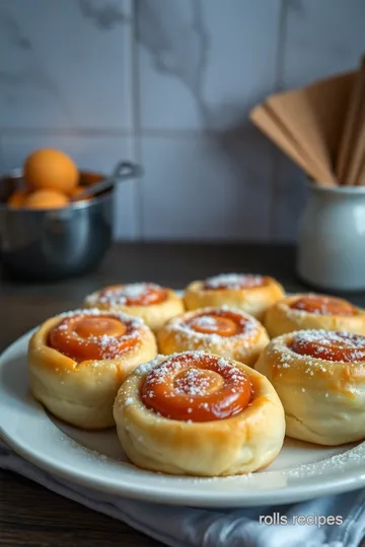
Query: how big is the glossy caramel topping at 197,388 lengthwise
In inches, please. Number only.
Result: 2.3
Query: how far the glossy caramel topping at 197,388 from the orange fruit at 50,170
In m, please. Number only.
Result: 0.336
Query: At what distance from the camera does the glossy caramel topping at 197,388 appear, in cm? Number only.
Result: 48.0
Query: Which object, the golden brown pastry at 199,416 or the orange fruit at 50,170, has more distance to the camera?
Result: orange fruit
